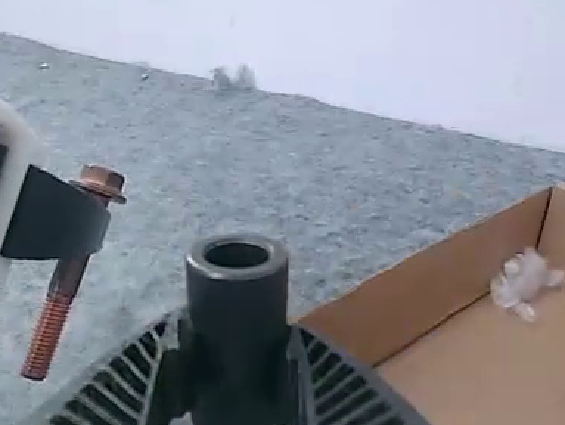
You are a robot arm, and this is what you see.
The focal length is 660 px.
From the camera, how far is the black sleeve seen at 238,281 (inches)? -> 4.1 inches.
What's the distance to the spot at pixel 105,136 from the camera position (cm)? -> 44.2 centimetres.
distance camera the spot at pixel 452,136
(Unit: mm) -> 450 millimetres.
